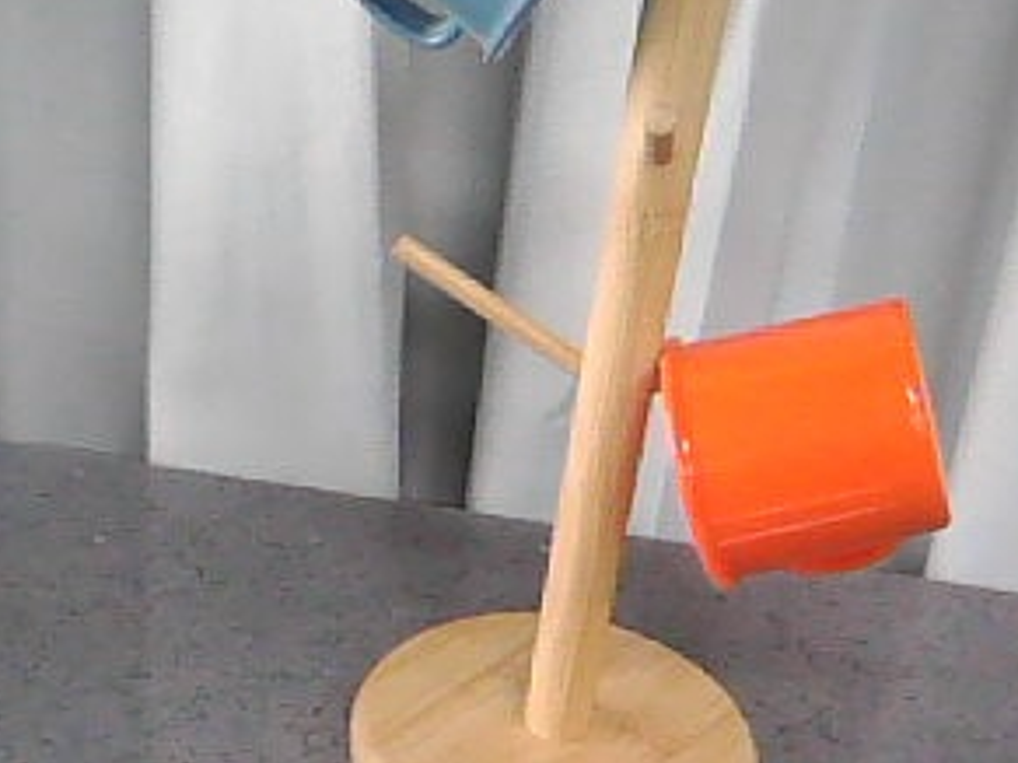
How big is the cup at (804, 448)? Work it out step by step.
True span: about 6.8 cm
Edges: (682, 472), (932, 423)
Span in the image = sqrt((932 - 682)^2 + (472 - 423)^2) = 255 px
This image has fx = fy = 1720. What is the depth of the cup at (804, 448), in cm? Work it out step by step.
Depth = focal length * true span / span in the image = 1720 * 6.8 / 255 = 45.9 cm
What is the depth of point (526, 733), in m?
0.551
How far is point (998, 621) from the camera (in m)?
0.660
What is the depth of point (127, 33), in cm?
63.1
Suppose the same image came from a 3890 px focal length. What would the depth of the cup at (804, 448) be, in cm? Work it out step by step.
Depth = focal length * true span / span in the image = 3890 * 6.8 / 255 = 103.7 cm
